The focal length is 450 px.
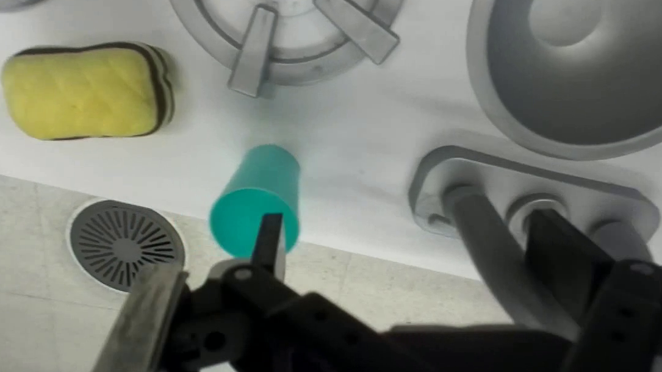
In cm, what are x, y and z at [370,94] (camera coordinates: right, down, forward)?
(2.4, -5.6, 27.4)

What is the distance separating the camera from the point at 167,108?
274mm

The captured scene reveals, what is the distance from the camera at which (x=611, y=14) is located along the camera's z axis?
0.255 m

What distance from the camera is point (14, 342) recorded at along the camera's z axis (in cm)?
111.5

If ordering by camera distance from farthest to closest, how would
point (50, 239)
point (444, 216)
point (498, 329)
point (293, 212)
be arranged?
point (50, 239), point (444, 216), point (293, 212), point (498, 329)

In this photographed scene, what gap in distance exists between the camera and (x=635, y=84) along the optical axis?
0.853ft

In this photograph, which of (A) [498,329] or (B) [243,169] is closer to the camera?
(A) [498,329]

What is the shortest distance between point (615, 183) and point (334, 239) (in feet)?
0.622

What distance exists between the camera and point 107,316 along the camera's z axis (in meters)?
1.054

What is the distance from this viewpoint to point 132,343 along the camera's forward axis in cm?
8.6

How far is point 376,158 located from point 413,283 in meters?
0.769

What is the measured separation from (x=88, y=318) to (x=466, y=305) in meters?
0.885

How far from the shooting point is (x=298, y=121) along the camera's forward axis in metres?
0.284

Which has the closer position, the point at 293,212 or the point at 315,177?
the point at 293,212

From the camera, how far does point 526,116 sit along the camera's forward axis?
0.259 metres

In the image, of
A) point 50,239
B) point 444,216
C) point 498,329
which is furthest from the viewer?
point 50,239

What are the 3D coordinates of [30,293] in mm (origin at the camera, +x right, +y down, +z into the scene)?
(-691, 247, 1032)

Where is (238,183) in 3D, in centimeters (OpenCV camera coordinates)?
(-5.0, -0.2, 24.3)

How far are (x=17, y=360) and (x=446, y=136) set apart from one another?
1.321 metres

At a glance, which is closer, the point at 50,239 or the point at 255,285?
the point at 255,285

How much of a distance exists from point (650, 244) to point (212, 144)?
1.014ft

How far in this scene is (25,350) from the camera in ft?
3.696

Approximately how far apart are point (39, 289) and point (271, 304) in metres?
1.152
